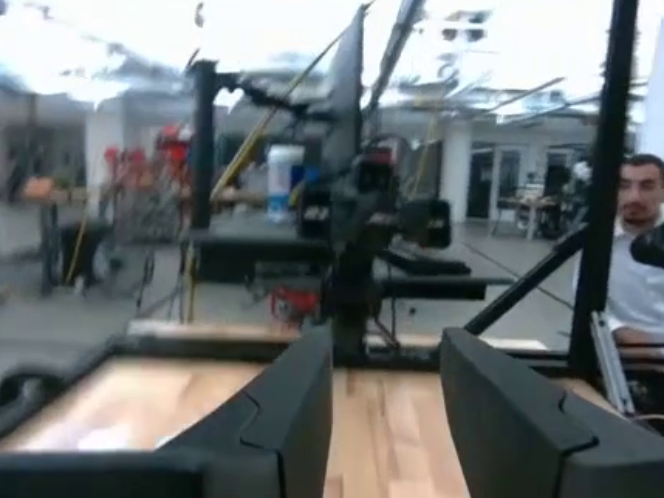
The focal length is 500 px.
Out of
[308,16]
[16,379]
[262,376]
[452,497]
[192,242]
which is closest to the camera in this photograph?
[262,376]

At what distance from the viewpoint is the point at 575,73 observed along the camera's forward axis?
3.699 m

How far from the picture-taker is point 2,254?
10.663 ft

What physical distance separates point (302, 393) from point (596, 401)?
27.96 inches

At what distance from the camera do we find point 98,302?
3.239 metres

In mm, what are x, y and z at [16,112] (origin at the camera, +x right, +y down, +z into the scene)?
(-2004, -869, 3223)

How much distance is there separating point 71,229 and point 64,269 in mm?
269

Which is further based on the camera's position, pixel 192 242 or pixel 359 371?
pixel 192 242

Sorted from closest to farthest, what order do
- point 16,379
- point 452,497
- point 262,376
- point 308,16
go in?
point 262,376, point 452,497, point 16,379, point 308,16

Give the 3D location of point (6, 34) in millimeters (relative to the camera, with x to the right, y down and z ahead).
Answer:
(-1972, -1301, 3090)

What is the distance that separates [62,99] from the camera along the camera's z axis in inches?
129.27

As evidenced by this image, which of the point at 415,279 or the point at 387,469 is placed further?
the point at 415,279

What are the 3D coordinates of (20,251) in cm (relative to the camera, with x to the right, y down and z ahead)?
(-201.9, 1.6, 327.7)

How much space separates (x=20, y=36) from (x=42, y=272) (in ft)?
4.798

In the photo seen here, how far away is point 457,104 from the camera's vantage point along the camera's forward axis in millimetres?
3750

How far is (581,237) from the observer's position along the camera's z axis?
70.5 cm

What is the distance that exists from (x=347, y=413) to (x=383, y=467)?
0.110 m

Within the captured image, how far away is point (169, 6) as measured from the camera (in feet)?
10.134

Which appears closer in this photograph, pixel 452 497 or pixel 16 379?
pixel 452 497

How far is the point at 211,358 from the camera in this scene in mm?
754

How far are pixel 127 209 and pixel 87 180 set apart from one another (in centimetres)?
33.4

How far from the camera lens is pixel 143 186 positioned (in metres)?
3.379
